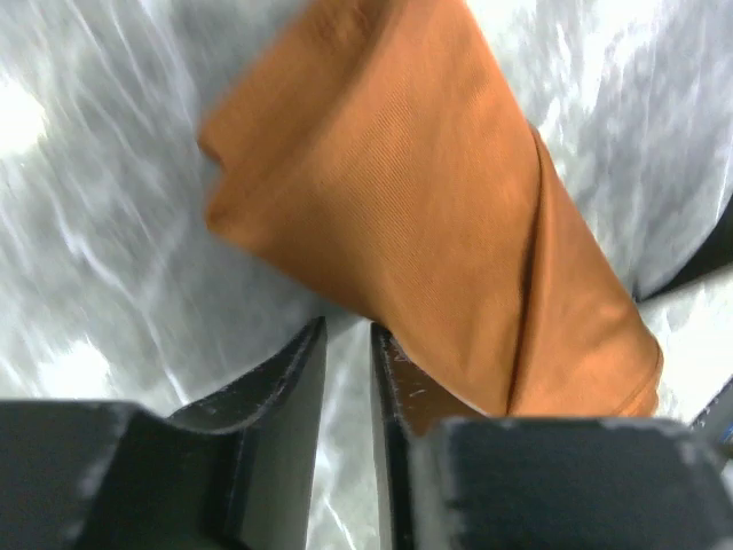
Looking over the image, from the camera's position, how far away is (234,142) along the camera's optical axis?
0.383 feet

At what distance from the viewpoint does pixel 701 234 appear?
9.98 inches

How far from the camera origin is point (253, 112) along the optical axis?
11.6cm

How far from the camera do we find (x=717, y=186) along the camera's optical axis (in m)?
0.243

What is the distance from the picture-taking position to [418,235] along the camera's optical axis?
144mm

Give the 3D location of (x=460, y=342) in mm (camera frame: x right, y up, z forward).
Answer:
(36, -24, 169)

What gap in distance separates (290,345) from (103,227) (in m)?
0.056

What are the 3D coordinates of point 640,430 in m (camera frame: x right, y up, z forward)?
(0.020, -0.011, 0.033)

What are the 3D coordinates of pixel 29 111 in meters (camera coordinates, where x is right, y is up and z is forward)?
(-0.074, 0.037, 0.098)

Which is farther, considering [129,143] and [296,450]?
[129,143]

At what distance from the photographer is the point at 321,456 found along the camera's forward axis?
0.176 metres

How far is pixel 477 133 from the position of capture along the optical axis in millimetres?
144

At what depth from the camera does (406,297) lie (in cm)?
14.9

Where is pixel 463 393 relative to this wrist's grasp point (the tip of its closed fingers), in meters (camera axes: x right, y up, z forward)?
(0.045, -0.028, 0.028)

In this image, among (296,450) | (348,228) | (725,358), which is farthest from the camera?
(725,358)

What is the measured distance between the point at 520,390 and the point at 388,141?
119mm

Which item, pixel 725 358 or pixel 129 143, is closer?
pixel 129 143

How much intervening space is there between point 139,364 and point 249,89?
8.3 cm

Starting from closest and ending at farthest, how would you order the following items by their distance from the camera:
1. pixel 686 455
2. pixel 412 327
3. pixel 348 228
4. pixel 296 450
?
1. pixel 686 455
2. pixel 296 450
3. pixel 348 228
4. pixel 412 327

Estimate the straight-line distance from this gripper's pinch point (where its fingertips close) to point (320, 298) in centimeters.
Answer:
1.4

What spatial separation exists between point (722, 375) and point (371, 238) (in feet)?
1.175

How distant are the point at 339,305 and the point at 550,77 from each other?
0.370 feet

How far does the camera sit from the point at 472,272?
0.531 ft

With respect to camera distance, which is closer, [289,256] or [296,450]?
[296,450]

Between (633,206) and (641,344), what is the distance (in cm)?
6.7

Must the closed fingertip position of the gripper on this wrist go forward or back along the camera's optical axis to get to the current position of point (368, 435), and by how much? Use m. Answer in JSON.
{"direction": "forward", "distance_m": 0.035}

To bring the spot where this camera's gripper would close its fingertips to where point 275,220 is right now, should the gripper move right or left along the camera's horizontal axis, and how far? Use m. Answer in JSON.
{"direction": "left", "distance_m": 0.019}
